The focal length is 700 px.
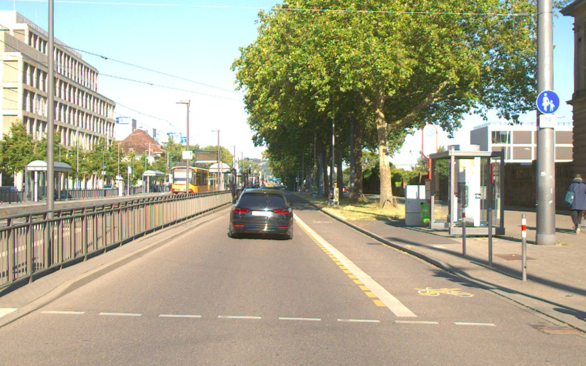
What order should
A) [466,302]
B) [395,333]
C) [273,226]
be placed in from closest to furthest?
[395,333] → [466,302] → [273,226]

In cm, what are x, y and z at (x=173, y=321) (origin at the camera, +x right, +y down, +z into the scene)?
(-133, 147, 780)

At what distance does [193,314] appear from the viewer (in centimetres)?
815

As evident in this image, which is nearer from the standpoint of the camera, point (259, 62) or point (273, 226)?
point (273, 226)

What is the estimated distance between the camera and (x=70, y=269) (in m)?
11.2

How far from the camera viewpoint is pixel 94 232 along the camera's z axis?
1334 centimetres

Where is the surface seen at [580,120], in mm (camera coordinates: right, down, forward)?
(13894, -2873, 34127)

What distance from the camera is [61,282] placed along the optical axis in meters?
9.82

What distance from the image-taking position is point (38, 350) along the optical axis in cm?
629

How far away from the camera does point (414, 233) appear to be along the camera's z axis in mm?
21704

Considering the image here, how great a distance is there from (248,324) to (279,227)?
11.5 meters

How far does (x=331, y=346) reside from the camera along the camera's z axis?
659 centimetres

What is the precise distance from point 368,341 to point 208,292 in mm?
3501

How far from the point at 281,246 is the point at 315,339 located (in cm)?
1069

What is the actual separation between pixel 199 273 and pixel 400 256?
5673 mm

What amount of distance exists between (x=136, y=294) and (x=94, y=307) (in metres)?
1.12

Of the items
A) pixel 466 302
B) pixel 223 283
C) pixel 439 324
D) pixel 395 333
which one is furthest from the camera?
pixel 223 283

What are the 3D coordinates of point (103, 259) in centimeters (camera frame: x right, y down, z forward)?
(-351, 135, 1296)

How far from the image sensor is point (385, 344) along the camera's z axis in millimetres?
6852

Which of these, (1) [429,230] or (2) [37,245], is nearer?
(2) [37,245]

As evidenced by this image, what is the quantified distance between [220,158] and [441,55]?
15.7 meters

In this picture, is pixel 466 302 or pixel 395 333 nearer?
pixel 395 333

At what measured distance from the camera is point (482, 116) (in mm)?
45683
